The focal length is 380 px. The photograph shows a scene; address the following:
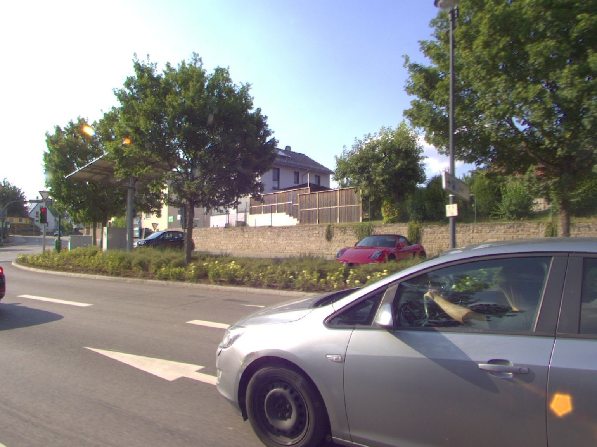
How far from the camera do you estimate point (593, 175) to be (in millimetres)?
9851

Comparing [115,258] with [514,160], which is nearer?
[514,160]

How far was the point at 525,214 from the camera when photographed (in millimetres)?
19784

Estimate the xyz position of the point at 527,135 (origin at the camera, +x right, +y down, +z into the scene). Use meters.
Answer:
(5.81, -2.16, 10.02)

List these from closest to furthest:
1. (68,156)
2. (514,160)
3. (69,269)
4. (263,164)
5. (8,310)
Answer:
1. (8,310)
2. (514,160)
3. (263,164)
4. (69,269)
5. (68,156)

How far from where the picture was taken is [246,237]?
3349 cm

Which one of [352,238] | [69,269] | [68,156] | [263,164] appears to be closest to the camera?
[263,164]

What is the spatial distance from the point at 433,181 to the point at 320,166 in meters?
26.8

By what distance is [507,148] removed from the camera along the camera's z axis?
35.1 ft

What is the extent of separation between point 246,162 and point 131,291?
17.7ft

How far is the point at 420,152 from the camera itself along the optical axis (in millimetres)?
24898

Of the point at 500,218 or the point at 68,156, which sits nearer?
the point at 68,156

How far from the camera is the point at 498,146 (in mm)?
10915

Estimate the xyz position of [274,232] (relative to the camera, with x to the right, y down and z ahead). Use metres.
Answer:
(-1.95, 0.67, 30.91)

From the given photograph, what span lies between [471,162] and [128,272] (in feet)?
38.9

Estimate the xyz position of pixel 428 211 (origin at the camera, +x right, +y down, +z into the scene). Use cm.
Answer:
(767, -67, 2301)

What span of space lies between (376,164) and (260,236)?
13.1 m

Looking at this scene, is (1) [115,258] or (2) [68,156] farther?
(2) [68,156]

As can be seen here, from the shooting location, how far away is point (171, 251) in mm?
16609

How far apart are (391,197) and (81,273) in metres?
18.8

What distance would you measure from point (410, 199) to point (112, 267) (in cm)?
2010

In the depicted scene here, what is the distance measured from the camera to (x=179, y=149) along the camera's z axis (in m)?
13.2

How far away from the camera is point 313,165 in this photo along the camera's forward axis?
47.4m
